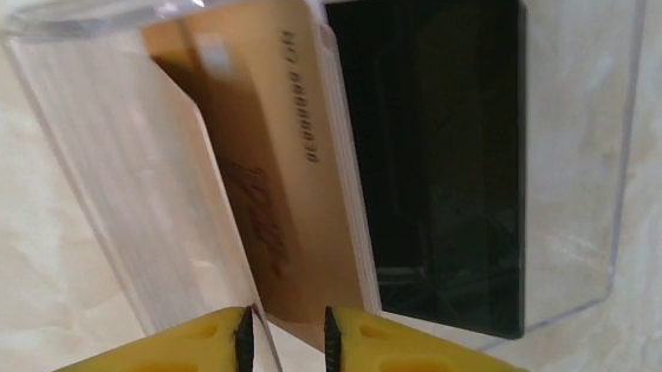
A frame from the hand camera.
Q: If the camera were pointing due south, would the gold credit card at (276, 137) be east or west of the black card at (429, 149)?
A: east
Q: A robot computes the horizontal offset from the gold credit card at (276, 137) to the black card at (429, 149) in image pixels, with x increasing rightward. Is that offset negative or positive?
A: positive
